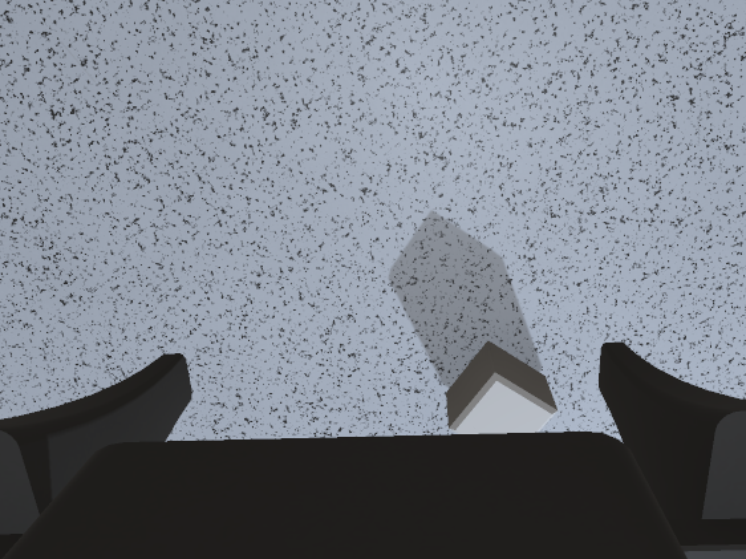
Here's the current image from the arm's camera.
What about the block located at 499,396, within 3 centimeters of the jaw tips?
No.
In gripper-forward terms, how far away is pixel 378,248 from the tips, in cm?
Projected onto the approach axis, the distance from the fingertips to pixel 378,248 comes to 5.2 centimeters.
